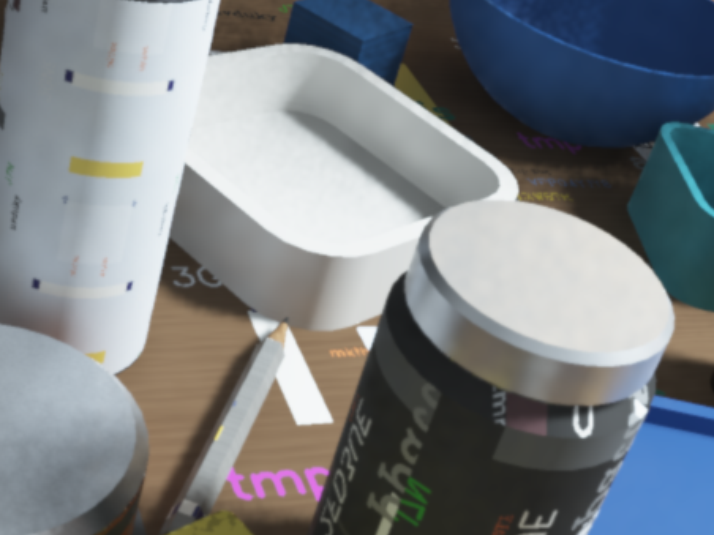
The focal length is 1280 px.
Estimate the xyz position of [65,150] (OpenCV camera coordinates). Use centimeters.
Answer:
(-7.6, -3.1, 33.9)

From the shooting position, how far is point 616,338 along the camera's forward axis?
271mm

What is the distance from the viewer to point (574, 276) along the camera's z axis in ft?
0.941

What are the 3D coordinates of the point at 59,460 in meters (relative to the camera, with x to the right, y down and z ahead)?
(-0.072, 0.046, 0.317)

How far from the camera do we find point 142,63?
32.7 centimetres

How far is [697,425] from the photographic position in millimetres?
443

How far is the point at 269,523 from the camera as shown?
1.199ft

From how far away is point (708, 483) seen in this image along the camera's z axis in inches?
16.68

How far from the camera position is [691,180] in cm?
52.1

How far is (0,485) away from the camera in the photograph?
306 millimetres

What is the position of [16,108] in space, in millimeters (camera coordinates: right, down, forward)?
(-89, -42, 340)

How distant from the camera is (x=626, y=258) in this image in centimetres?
30.0
